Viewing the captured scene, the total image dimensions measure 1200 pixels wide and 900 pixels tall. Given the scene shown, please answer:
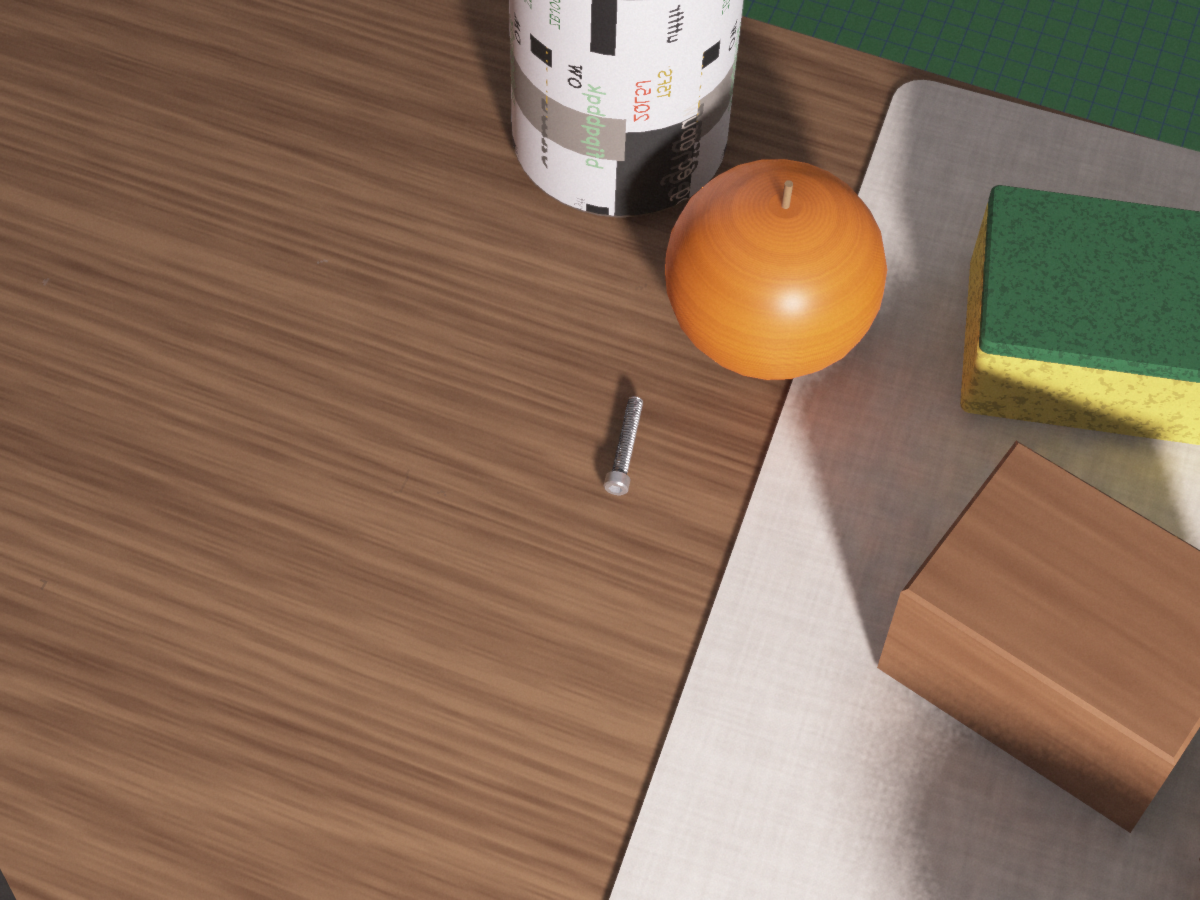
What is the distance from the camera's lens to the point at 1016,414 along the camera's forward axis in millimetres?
637

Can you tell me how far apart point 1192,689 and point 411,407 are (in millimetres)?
252

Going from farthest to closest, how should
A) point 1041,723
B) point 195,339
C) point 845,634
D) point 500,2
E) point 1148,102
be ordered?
point 1148,102
point 500,2
point 195,339
point 845,634
point 1041,723

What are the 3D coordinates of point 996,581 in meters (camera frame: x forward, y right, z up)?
(0.554, 0.108, -0.036)

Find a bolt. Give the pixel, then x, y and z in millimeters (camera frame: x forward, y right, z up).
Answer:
(624, 449), at (628, 8, 0)

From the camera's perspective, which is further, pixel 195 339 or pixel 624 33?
pixel 195 339

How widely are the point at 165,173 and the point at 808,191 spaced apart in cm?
22.6

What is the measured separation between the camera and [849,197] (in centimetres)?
61.5

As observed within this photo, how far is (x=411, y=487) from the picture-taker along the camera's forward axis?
0.626 m

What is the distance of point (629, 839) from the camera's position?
22.34 inches

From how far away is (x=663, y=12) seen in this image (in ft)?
1.967

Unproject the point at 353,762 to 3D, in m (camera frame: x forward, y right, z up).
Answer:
(0.578, -0.070, -0.089)

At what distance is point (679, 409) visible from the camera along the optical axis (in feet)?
2.112

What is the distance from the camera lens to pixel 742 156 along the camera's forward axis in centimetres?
70.0

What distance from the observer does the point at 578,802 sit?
1.880 feet

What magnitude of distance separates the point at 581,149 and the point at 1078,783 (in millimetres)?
251

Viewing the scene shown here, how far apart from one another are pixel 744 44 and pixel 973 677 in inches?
10.66

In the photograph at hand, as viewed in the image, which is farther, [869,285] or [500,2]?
[500,2]
